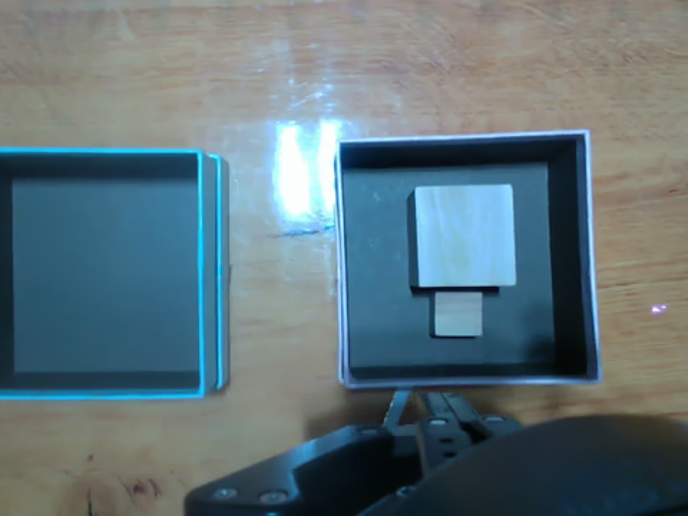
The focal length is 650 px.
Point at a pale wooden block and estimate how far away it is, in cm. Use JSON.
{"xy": [463, 214], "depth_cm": 38.3}
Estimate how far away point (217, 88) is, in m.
0.452
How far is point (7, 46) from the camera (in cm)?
45.2
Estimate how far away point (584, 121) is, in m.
0.452
